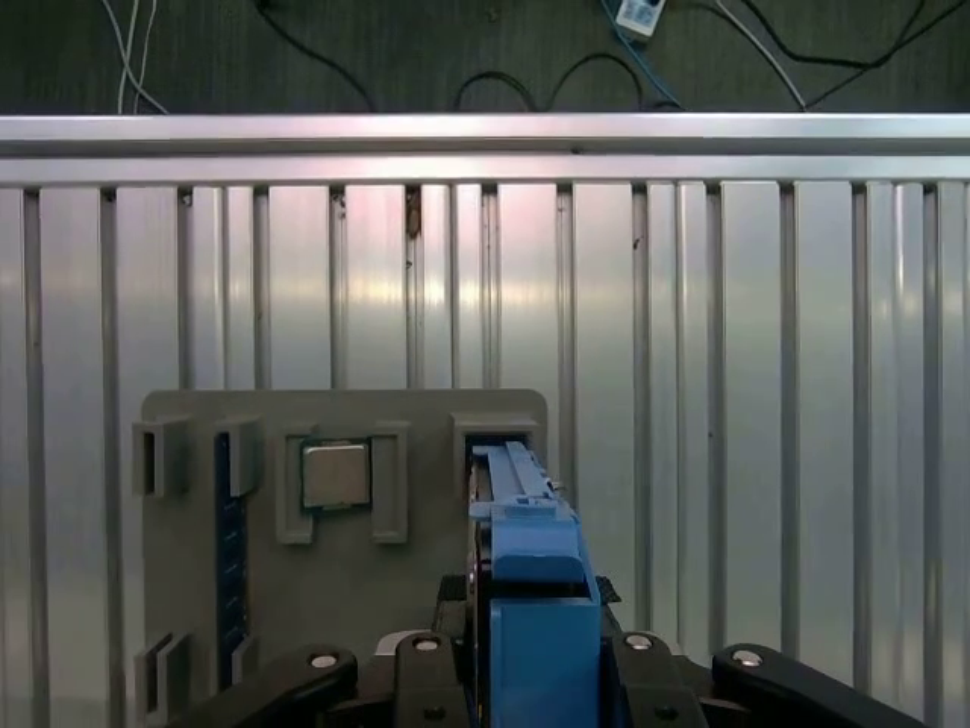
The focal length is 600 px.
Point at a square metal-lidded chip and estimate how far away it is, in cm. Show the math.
Location: (335, 469)
Endpoints: (302, 474), (369, 474)
Size in the image = 369 - 302 = 67 px
Physical size ≈ 3.2 cm
Depth = focal length × physical size / size in the image = 600 × 3.2 / 67 = 28.7 cm
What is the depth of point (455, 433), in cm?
28.2
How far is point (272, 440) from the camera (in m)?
0.302
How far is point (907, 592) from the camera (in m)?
0.324
